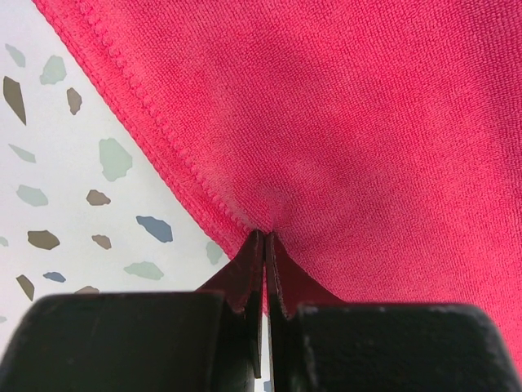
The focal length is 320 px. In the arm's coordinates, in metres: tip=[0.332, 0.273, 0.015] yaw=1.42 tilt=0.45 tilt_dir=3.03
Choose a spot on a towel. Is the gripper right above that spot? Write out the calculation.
Towel: pixel (366, 122)
Where the gripper would land: (264, 238)
Gap right in the picture ≈ 0.040 m
Gap up in the picture ≈ 0.054 m
Picture right, in the arm's axes = (cos(yaw), sin(yaw)) = (cos(1.42), sin(1.42)) = (0.150, 0.989)
Picture up, in the arm's axes = (-sin(yaw), cos(yaw)) = (-0.989, 0.150)
Move = gap right × picture right + gap up × picture up = 0.040 × (0.150, 0.989) + 0.054 × (-0.989, 0.150) = (-0.047, 0.048) m
Target = tip + move = (0.332, 0.273) + (-0.047, 0.048) = (0.285, 0.321) m
Length of the move = √((-0.047)² + 0.048²) = 0.067 m
Lined up (within 0.02 m)? 0.067 ≥ 0.02, so no
